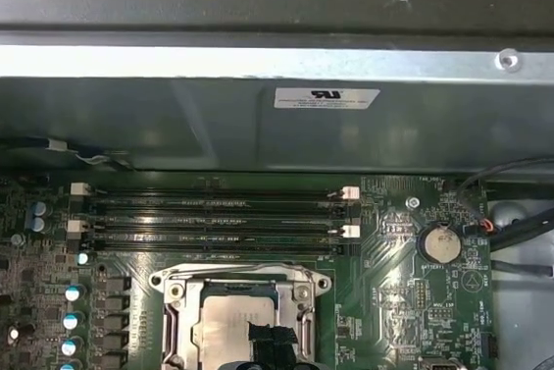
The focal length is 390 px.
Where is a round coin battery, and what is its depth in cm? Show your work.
Position in the image: (440, 242)
Edge pixels: (418, 239), (461, 246)
Size in the image = sqrt((461 - 418)^2 + (246 - 239)^2) = 44 px
Real size: about 2.4 cm
Depth = focal length * real size / size in the image = 390 * 2.4 / 44 = 21.3 cm
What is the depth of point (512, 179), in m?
0.235
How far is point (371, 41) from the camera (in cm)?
8.0
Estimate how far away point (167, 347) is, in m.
0.214
